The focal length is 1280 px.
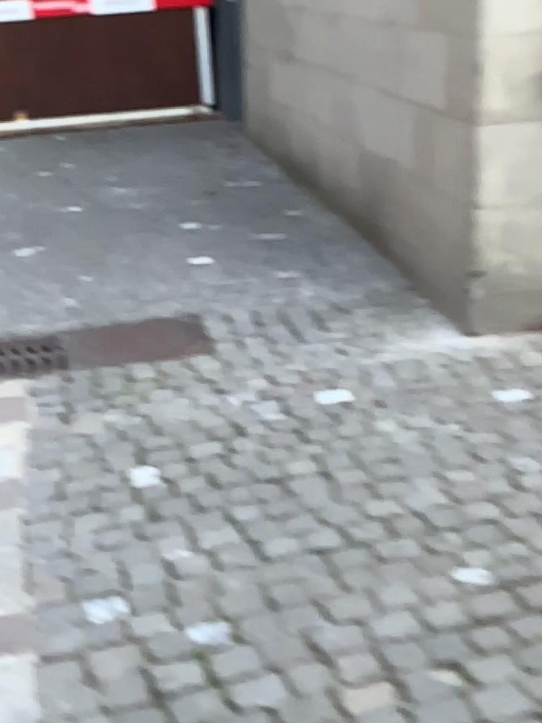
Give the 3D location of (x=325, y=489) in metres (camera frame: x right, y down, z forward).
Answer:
(0.14, 0.33, 3.40)

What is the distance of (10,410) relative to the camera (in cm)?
416

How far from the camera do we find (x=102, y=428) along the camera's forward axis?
155 inches

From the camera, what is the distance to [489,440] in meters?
3.63

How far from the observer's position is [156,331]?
4939mm

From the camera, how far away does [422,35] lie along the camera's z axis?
469cm

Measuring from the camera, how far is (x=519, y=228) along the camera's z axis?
4.48m

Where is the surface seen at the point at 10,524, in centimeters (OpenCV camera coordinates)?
(-67, 42, 331)

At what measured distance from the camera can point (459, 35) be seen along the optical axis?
4343 mm

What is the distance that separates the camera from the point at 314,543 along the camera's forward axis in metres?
3.09

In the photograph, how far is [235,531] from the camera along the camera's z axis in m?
3.19
